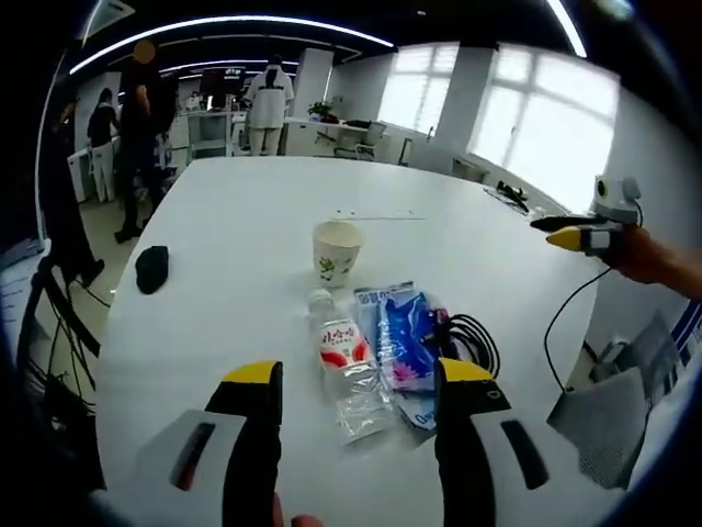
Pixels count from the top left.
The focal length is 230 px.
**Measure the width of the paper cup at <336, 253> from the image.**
Around 6.1 centimetres across.

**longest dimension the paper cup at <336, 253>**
Looks like 9.9 centimetres.

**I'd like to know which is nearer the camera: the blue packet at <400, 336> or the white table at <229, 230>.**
The blue packet.

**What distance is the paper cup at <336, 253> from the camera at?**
30.4 centimetres, roughly.

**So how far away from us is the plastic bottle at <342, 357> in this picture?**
20.2 centimetres.

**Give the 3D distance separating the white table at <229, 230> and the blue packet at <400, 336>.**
37.0 centimetres

